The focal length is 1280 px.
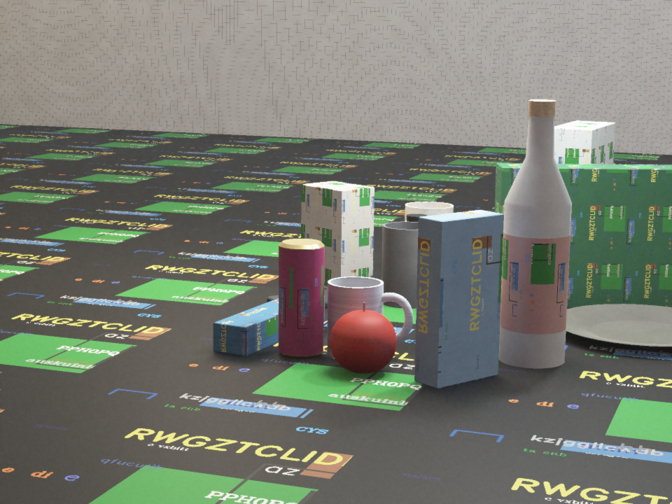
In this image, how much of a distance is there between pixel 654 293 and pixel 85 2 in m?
3.089

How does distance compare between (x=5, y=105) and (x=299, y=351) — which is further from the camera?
(x=5, y=105)

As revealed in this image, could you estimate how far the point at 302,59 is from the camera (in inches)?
164.40

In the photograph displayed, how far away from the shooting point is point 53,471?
1.106 m

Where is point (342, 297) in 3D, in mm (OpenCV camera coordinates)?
(8, 53, 1465)

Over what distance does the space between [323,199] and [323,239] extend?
0.057 m

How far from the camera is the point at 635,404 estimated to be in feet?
4.340

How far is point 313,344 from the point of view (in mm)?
1478

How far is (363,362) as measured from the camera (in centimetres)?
139.6

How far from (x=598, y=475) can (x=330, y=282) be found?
47.0cm

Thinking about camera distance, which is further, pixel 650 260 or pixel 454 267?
pixel 650 260

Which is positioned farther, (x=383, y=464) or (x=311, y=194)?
(x=311, y=194)

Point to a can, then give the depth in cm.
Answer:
[301, 298], 146.3 cm

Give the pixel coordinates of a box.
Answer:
[340, 226]

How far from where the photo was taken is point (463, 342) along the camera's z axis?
1382 mm

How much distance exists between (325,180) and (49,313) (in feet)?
4.905

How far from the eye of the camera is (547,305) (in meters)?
1.442

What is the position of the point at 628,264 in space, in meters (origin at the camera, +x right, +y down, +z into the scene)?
(0.401, 0.018, 1.753)

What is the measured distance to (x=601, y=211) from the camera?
173.8cm
